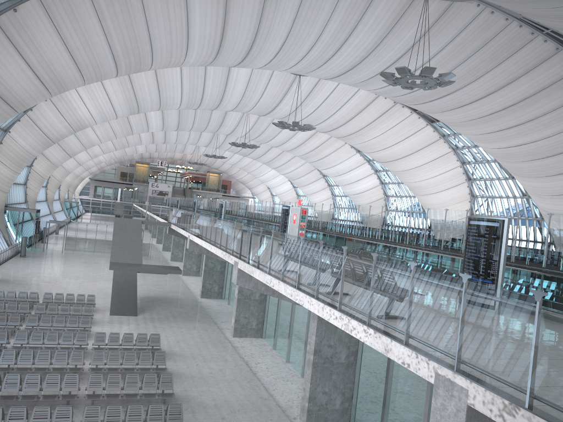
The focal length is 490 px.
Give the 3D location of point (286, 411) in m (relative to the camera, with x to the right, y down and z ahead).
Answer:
(0.16, 6.70, 16.30)

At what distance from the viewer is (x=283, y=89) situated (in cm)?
4670

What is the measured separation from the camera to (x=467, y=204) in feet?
184

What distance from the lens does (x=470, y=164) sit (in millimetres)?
52015

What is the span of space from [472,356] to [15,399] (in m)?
13.5

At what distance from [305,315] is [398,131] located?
117ft

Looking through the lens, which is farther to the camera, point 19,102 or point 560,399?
point 19,102

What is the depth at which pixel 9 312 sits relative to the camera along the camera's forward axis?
917 inches

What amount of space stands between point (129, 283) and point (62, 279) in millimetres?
8359

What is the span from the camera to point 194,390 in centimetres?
1696

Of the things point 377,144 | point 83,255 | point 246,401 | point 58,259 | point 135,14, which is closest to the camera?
point 246,401

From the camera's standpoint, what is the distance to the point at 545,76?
32.3 meters

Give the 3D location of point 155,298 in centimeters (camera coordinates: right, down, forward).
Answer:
(-824, 573, 3183)

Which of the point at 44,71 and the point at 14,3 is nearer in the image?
the point at 14,3

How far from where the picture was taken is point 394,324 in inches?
252

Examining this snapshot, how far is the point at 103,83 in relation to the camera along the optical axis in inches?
1623

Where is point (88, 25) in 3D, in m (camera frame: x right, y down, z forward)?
(-9.75, -9.42, 24.68)

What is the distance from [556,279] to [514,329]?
19.7 feet

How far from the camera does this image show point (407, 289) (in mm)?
6220

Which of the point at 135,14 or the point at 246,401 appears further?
the point at 135,14

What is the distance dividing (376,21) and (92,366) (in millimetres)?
23635

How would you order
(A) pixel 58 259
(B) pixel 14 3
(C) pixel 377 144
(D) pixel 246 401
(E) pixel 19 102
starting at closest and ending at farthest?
(D) pixel 246 401 < (B) pixel 14 3 < (E) pixel 19 102 < (A) pixel 58 259 < (C) pixel 377 144

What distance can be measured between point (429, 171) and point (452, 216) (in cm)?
4193
